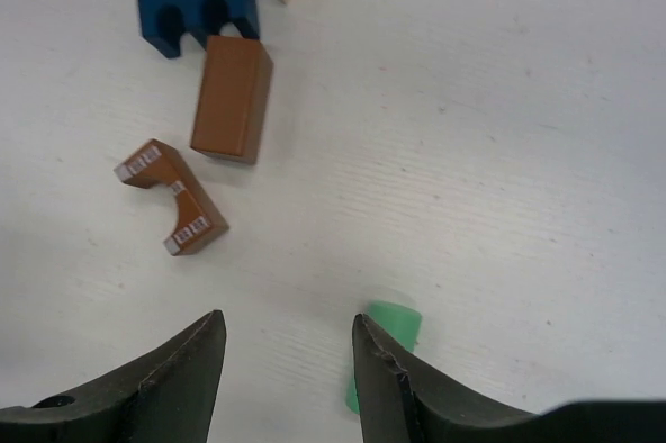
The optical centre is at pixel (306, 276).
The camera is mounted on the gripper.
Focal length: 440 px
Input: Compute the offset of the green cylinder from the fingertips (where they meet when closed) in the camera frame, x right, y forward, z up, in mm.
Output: (54, 83, -6)
